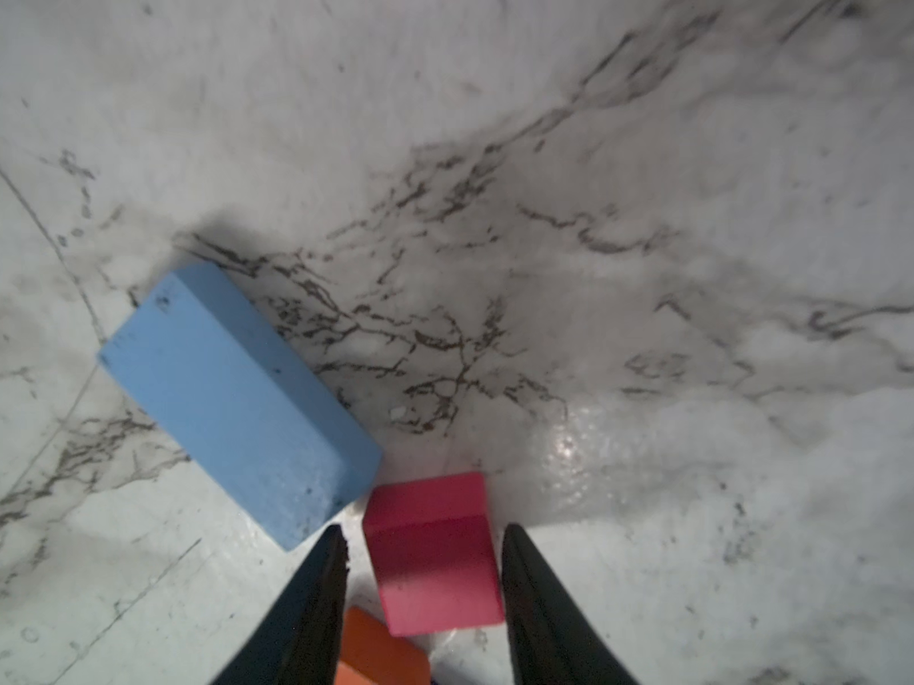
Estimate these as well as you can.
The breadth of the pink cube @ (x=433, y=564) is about 1.1 inches.
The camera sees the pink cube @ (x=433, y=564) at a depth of 3.5 inches.
